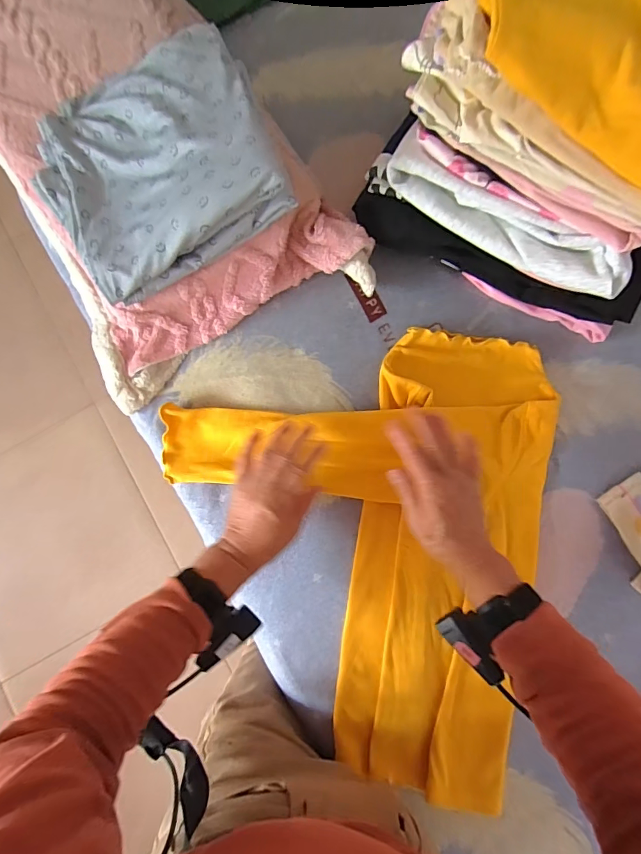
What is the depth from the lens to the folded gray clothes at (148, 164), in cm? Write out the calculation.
Edges: (44, 203), (248, 77)
Physical size across the line of sight ≈ 26.8 cm
Size in the image = sqrt((248 - 44)^2 + (203 - 77)^2) = 240 px
Focal length ≈ 420 px
Distance from the camera = focal length * physical size / size in the image = 420 * 26.8 / 240 = 46.9 cm
